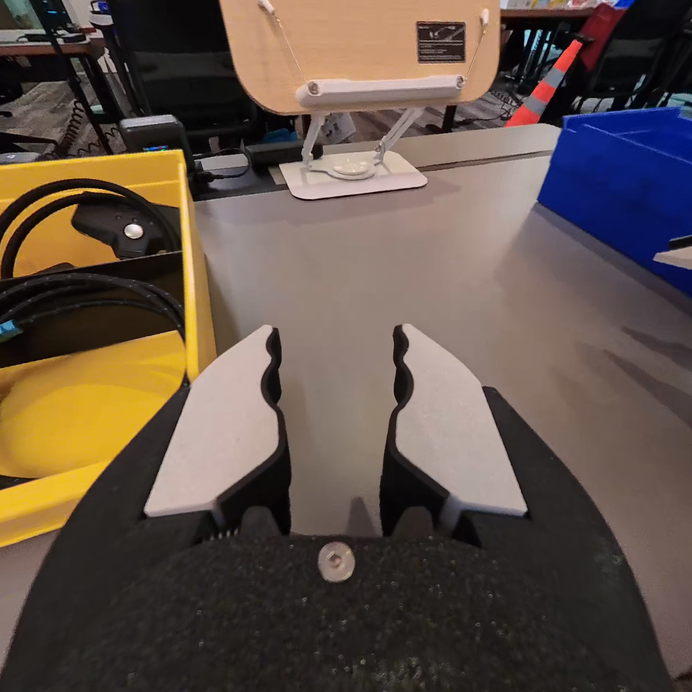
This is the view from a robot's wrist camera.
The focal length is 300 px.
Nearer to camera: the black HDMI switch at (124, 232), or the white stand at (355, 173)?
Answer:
the black HDMI switch
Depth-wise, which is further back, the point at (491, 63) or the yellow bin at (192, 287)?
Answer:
the point at (491, 63)
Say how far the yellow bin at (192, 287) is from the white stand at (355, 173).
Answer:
roughly 16.8 inches
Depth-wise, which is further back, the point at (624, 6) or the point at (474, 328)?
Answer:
the point at (624, 6)
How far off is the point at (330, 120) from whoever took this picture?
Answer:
roughly 83.5 inches
